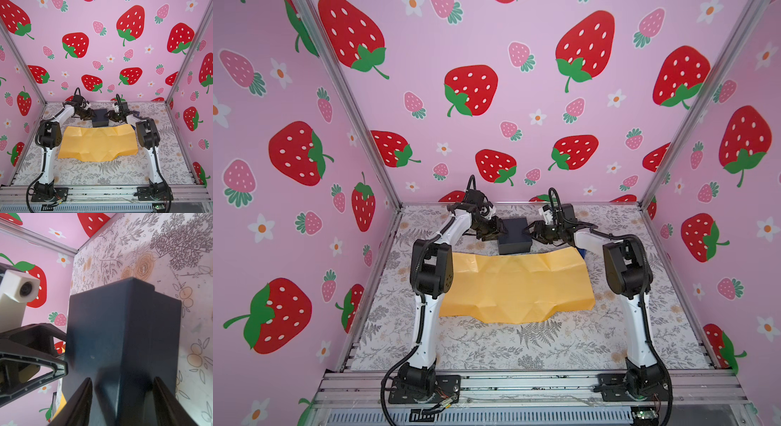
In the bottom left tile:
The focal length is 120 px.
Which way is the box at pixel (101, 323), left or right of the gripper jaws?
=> left
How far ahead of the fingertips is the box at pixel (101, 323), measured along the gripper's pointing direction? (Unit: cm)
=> 2.5 cm
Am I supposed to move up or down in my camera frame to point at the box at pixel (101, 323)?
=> up
